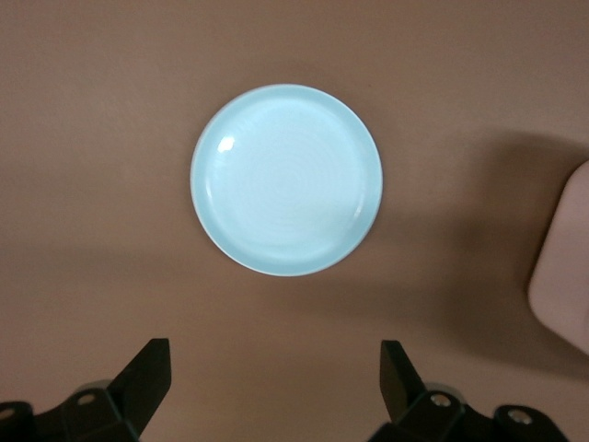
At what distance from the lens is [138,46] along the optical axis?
340 millimetres

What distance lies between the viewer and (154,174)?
1.179 ft

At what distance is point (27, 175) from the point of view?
353mm

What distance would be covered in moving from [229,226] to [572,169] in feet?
1.220

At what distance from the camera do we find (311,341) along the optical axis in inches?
15.59

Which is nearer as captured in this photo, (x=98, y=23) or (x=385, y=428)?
(x=385, y=428)

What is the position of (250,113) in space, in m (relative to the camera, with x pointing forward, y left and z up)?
(0.349, 0.046, 0.109)

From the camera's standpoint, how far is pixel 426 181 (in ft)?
1.232

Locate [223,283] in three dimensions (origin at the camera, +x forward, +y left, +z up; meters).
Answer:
(0.380, 0.079, -0.062)

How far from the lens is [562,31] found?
35.9cm

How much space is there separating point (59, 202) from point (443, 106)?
40.3 centimetres

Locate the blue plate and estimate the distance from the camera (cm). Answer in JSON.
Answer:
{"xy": [286, 180], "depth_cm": 36.4}

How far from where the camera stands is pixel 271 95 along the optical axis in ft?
1.122

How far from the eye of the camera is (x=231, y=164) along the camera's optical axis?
358mm

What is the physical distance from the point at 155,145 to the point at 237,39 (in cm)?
13.2

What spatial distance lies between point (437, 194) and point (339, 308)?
0.529ft

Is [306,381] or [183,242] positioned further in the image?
[306,381]
